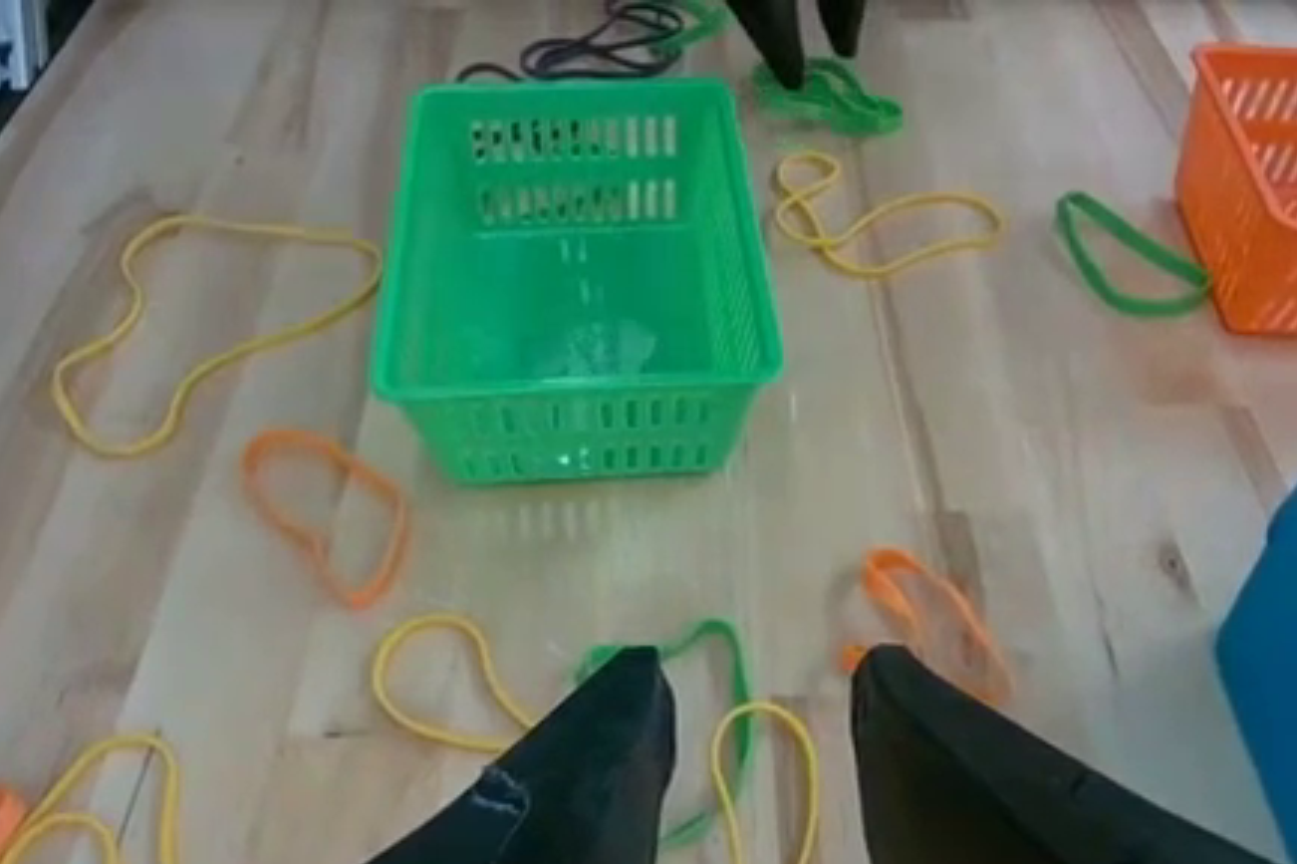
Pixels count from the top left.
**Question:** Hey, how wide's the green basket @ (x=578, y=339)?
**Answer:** The true width of the green basket @ (x=578, y=339) is 0.111 m.

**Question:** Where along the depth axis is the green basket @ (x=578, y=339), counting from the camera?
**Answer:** Seen from the camera, the green basket @ (x=578, y=339) lies at a depth of 0.349 m.

